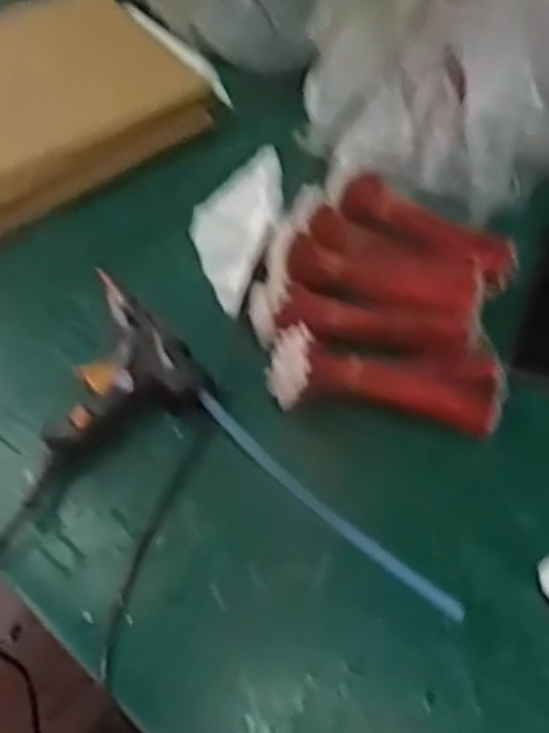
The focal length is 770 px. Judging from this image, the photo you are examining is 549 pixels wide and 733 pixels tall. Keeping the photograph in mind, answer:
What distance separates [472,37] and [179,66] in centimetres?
24.0

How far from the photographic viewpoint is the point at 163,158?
2.102 ft

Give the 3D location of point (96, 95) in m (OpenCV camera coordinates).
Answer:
(-0.137, -0.204, 0.653)

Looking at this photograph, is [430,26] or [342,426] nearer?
[342,426]

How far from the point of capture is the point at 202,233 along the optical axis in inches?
23.42

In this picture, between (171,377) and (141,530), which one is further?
(171,377)

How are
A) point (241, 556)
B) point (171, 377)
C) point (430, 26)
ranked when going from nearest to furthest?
point (241, 556)
point (171, 377)
point (430, 26)

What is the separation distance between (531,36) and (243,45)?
0.888 feet

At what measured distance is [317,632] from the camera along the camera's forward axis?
401 millimetres

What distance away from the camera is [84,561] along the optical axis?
0.433 metres

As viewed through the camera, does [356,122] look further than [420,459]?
Yes

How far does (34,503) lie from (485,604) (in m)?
0.263

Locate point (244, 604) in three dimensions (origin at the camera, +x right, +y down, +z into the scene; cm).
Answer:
(-1.6, 13.3, 41.0)

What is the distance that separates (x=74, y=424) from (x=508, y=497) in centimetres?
26.1

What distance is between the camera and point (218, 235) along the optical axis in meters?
0.590

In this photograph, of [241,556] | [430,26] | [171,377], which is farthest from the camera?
[430,26]

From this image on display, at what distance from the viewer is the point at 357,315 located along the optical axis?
50.9 cm

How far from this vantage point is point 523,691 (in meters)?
0.369

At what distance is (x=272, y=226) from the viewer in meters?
0.544

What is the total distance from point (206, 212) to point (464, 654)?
14.67 inches

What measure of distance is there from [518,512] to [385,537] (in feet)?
0.256

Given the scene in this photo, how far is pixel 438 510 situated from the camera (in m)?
0.436

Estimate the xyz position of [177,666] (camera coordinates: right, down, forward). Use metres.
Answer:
(-0.051, 0.159, 0.387)
